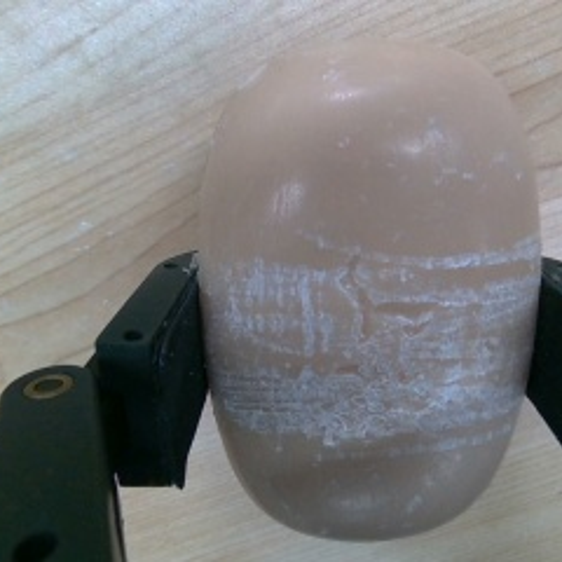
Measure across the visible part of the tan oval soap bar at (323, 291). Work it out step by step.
Actual size ≈ 5.0 cm
Edges: (203, 297), (538, 283)
Size in the image = √((538 − 203)² + (297 − 283)²) = 335 px
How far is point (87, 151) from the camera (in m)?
0.11
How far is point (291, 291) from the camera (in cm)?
6.7
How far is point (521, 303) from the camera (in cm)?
7.4
